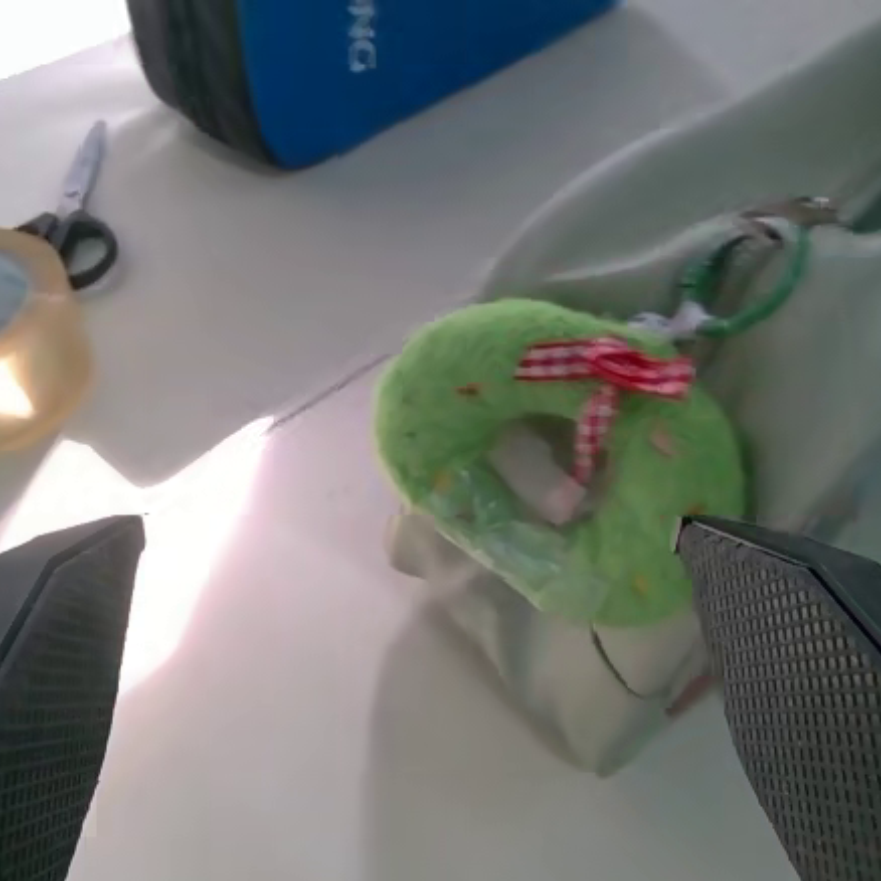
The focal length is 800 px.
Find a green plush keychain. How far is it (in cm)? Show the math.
Position in the image: (501, 363)
Endpoints: (480, 559), (655, 336)
Apparent size = √((655 − 480)² + (559 − 336)²) = 283 px
Physical size ≈ 5.7 cm
Depth = focal length × physical size / apparent size = 800 × 5.7 / 283 = 16.1 cm
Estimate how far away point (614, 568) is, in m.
0.157
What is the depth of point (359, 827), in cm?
23.3
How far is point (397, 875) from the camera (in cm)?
22.3
